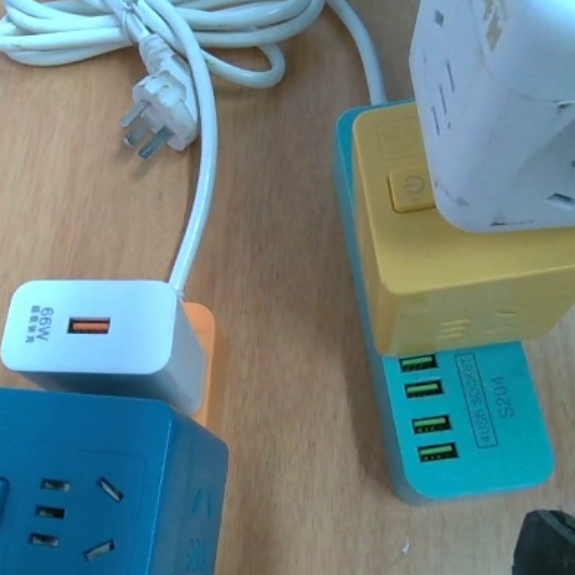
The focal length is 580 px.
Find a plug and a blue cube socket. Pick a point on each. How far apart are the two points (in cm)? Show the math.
Plug: at (165, 113), depth ≈ 25.5 cm
Blue cube socket: at (96, 493), depth ≈ 13.6 cm
Offset across the image ≈ 13.6 cm
Depth offset = 25.5 - 13.6 = 11.9 cm
Total distance = √(offset across the image² + depth offset²) = √(13.6² + 11.9²) = 18.1 cm
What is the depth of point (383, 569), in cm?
20.8
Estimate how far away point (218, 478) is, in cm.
17.8
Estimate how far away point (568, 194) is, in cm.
11.2
